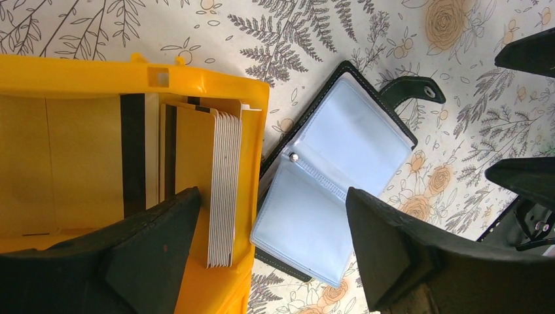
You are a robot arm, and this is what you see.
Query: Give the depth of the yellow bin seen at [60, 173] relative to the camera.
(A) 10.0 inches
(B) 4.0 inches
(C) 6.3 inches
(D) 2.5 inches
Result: C
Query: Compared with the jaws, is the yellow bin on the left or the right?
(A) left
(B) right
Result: A
